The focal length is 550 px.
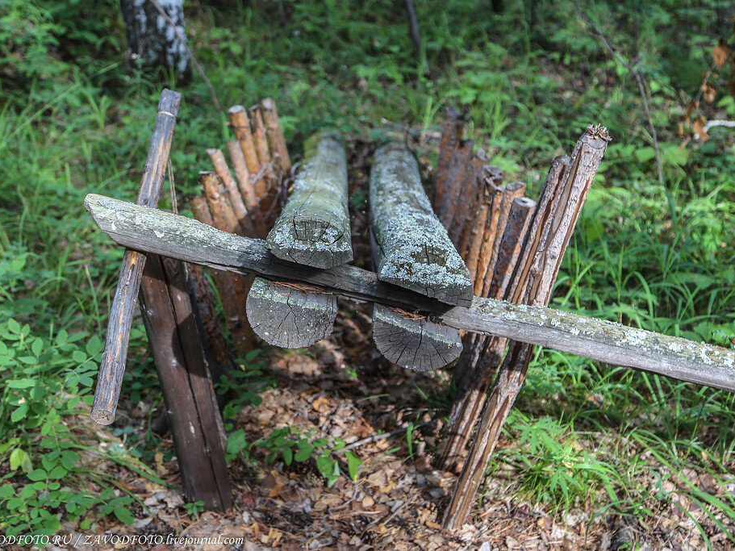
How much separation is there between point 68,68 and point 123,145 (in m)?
1.40

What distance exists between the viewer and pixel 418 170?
368cm

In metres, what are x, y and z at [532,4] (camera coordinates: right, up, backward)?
(1.89, 3.10, -6.25)

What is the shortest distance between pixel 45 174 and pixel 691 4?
7446mm

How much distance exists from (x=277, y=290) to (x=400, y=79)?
4.06m

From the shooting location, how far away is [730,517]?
98.8 inches

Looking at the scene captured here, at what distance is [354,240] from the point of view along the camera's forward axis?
3864mm

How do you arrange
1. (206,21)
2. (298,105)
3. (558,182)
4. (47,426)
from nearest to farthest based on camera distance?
(558,182) < (47,426) < (298,105) < (206,21)

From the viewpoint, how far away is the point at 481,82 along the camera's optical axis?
5.35 m

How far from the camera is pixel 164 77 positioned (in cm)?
532

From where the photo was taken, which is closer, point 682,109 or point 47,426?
point 47,426

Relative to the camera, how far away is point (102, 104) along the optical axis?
16.1 ft

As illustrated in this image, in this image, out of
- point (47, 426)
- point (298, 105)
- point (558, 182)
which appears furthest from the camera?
point (298, 105)

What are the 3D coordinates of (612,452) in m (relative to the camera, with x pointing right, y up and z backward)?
(1.25, -0.90, -2.78)

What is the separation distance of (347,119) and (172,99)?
2.21 m

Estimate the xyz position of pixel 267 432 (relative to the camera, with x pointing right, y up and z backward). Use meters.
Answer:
(-0.55, -0.87, -3.04)

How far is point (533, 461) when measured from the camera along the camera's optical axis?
274 cm

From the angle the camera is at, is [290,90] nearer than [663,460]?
No

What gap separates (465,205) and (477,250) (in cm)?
37

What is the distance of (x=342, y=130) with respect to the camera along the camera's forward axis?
14.4 ft

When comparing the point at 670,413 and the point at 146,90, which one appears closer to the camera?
the point at 670,413

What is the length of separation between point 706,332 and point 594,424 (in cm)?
82

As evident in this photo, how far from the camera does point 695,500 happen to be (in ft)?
7.99
